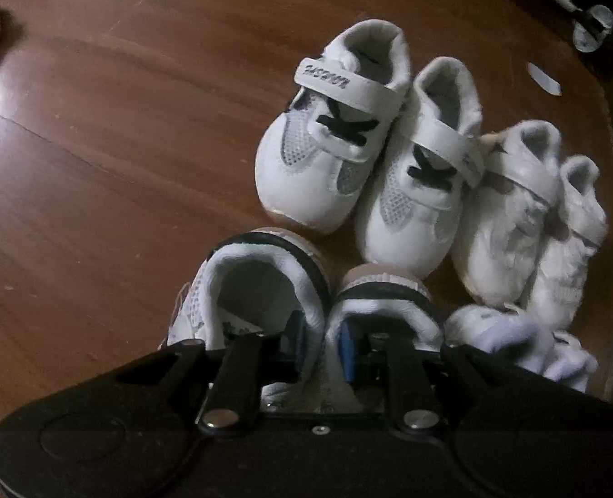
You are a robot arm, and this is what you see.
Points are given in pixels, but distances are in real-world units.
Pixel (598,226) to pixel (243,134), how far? 30.6 cm
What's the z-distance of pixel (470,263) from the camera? 22.2 cm
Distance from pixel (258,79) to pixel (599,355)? 47.1 cm
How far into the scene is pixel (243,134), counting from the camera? 25.8 cm
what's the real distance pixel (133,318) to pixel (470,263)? 24.4 cm
